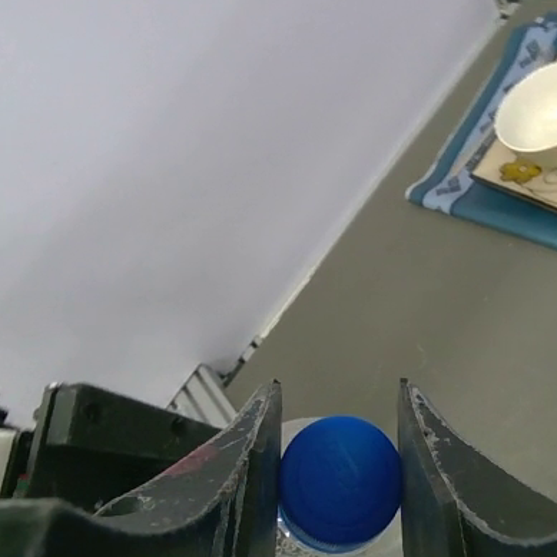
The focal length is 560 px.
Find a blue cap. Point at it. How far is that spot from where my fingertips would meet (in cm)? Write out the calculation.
Where the fingertips would meet: pixel (346, 394), depth: about 14.9 cm
Blue cap: pixel (340, 474), depth: about 12.5 cm
Forward = object depth - fingertip depth = 12.5 - 14.9 = -2.4 cm
Right of the fingertips: about -0.1 cm
Down from the fingertips: about 1.5 cm
Distance = sqrt(forward^2 + right^2 + down^2) = sqrt((-2.4)^2 + (-0.1)^2 + 1.5^2) = 2.8 cm
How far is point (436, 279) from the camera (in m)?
0.66
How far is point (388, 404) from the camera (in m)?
0.63
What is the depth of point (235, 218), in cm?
76.6
